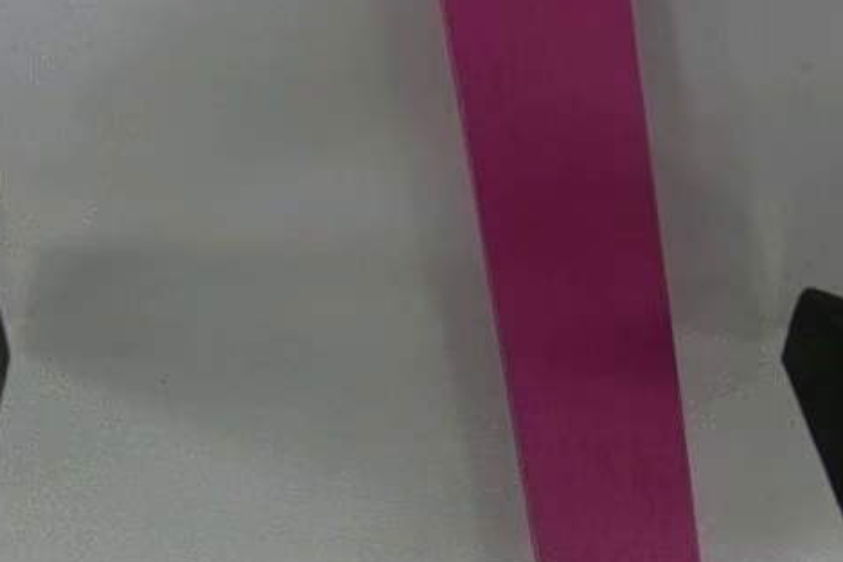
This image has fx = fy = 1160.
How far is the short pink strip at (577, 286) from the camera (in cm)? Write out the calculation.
Physical size ≈ 1.8 cm
Opposite edges: (490, 298), (666, 274)
Apparent size = √((666 - 490)² + (298 - 274)²) = 178 px
Depth = focal length × physical size / apparent size = 1160 × 1.8 / 178 = 11.7 cm
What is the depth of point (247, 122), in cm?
12.2
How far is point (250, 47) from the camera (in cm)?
11.9
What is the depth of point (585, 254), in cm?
12.0
